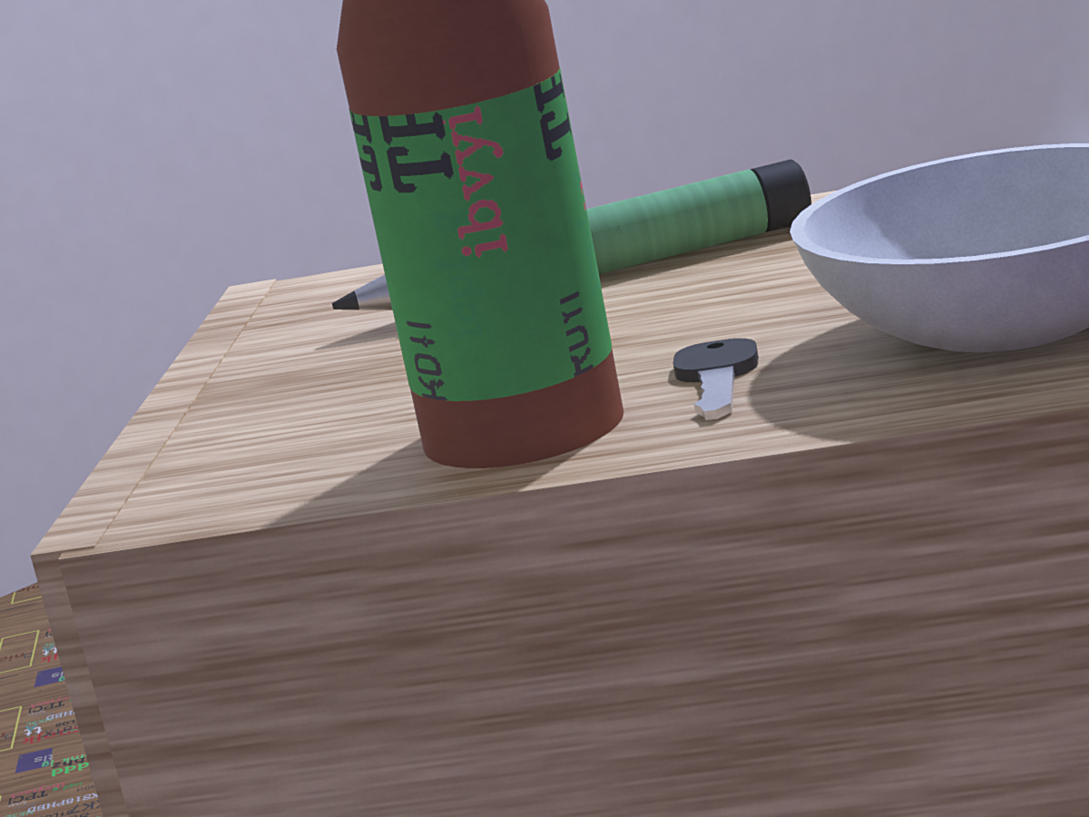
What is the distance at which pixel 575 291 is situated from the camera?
47.0 cm

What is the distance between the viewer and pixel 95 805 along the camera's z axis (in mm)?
3094

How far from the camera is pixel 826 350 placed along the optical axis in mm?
506

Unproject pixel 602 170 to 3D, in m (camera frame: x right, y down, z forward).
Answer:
(0.114, -0.470, 4.537)

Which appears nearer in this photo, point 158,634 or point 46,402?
point 158,634

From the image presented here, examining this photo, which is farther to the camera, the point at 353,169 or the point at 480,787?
the point at 353,169

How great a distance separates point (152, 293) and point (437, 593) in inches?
141.73

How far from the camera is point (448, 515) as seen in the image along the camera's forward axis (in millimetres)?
461

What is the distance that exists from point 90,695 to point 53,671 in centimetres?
316.9

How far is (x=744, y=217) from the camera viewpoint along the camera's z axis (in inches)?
23.51

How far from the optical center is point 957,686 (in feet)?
1.52

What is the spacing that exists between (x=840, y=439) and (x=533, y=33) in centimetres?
10.1

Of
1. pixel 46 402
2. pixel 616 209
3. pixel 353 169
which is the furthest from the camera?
pixel 353 169

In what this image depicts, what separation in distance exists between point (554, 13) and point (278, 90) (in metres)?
0.62

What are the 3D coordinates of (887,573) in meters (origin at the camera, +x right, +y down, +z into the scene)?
(0.068, 0.033, 0.458)

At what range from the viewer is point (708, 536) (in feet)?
1.50

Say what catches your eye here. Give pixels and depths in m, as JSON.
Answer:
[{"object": "bowl", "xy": [955, 226], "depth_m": 0.529}]

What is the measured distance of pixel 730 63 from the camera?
468.9 cm
